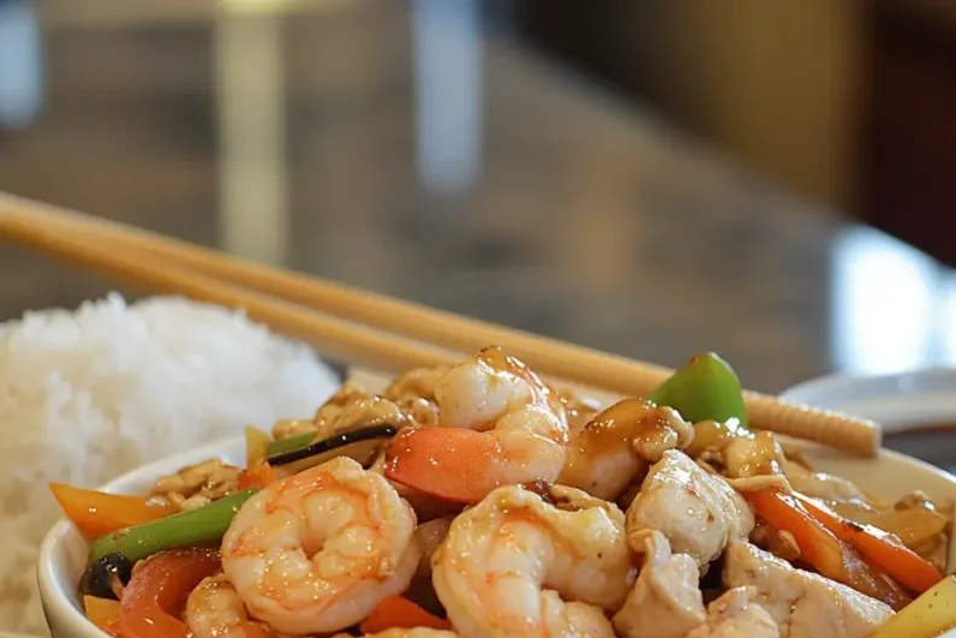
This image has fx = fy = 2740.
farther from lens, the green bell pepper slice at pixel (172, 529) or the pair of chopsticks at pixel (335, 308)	The pair of chopsticks
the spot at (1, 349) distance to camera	584 mm
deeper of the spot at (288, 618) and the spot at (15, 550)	The spot at (15, 550)
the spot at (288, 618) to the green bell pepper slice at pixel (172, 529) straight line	49 mm
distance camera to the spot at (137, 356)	582 mm
